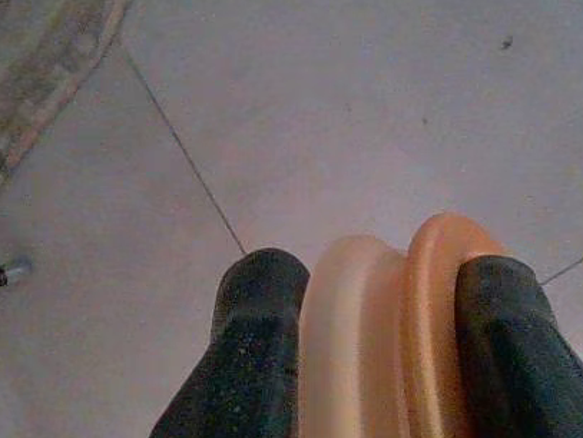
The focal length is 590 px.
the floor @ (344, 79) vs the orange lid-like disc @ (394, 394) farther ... The floor.
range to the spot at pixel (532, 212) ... 23.8in.
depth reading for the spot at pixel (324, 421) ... 2.9in.
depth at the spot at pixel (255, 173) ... 26.5in.
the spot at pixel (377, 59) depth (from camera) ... 26.0in.
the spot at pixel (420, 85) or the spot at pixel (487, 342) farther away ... The spot at pixel (420, 85).
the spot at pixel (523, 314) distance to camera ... 3.0in.
